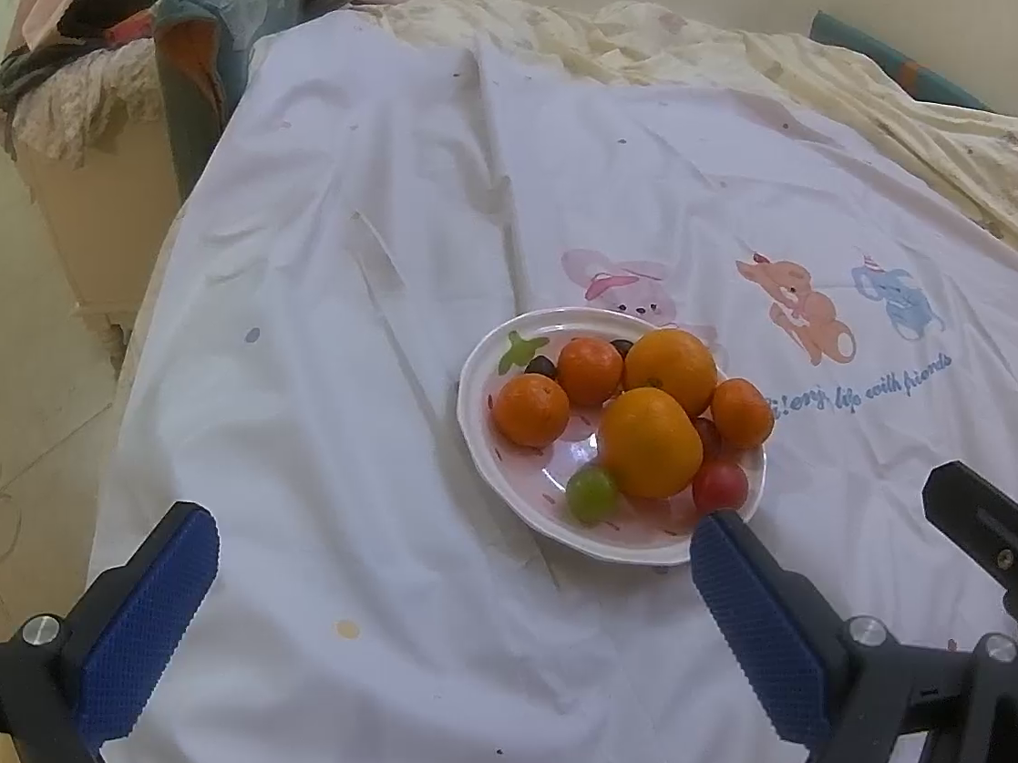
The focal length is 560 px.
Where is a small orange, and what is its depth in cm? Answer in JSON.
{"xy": [532, 408], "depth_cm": 31.1}
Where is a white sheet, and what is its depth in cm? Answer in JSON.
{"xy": [401, 696], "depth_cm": 20.6}
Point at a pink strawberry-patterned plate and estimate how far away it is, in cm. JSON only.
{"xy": [643, 531], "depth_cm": 28.8}
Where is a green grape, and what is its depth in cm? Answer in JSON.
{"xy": [588, 490], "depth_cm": 28.4}
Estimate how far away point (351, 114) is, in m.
0.57
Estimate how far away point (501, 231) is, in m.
0.46
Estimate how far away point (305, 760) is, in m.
0.17
